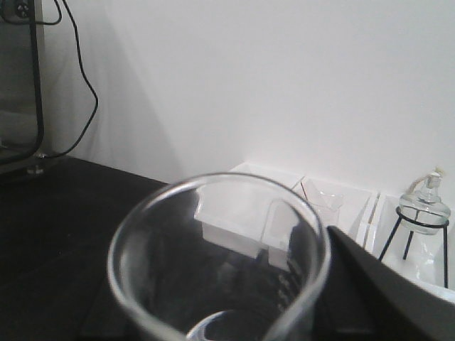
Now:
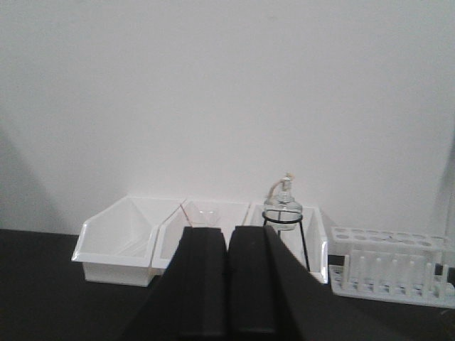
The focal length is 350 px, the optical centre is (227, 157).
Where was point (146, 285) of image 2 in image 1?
[254, 257]
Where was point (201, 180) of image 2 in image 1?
[325, 159]
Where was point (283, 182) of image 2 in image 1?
[430, 177]
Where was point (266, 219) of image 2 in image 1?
[401, 216]
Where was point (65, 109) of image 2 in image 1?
[197, 69]
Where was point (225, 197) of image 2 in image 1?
[349, 180]
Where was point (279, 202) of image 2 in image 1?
[419, 200]
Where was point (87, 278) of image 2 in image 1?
[204, 237]
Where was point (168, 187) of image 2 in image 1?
[287, 160]
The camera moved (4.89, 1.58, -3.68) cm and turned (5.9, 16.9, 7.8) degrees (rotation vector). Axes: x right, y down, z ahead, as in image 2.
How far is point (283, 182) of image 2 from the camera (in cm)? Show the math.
In image 1: (430, 177)
Lens distortion: small
With the camera's turn undone = (430, 177) rotated by (-5.9, -16.9, -7.8) degrees = (313, 191)
Shift in x = 313 − 283 = 30 px
Pixels from centre = 313 − 227 = 86 px
Depth = (focal length × move right − pixels from centre × move ahead) / shift = (350 × 4.89 − 86 × (-3.68)) / 30 = (1711.5 − (-316.48)) / 30 = 2027.98 / 30 = 67.6 cm
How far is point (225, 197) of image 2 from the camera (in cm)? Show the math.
In image 1: (349, 180)
Lens distortion: small
With the camera's turn undone = (349, 180) rotated by (-5.9, -16.9, -7.8) degrees = (246, 205)
Shift in x = 246 − 225 = 21 px
Pixels from centre = 246 − 227 = 19 px
Depth = (focal length × move right − pixels from centre × move ahead) / shift = (350 × 4.89 − 19 × (-3.68)) / 21 = (1711.5 − (-69.92)) / 21 = 1781.42 / 21 = 84.8 cm
